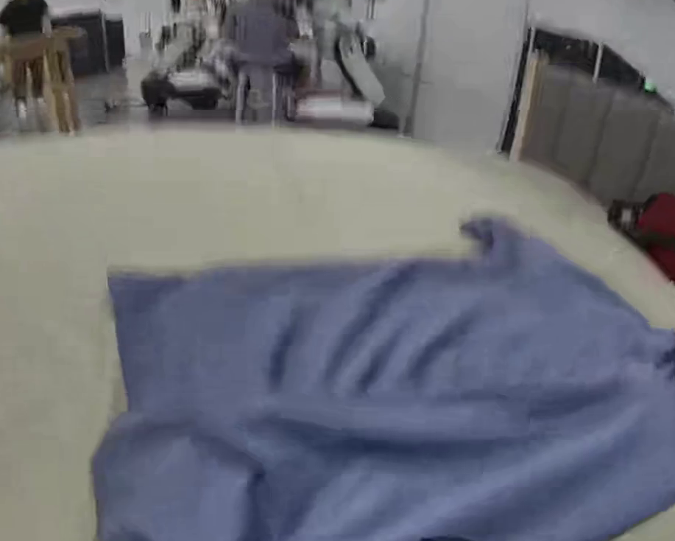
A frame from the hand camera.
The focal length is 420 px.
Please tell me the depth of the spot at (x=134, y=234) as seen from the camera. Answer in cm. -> 45 cm
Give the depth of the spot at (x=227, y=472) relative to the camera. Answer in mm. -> 195 mm
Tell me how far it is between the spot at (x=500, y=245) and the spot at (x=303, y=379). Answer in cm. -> 42 cm
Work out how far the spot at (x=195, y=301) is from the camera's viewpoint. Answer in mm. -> 338 mm
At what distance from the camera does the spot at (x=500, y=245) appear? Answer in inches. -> 23 in
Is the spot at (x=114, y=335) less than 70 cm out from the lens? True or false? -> true
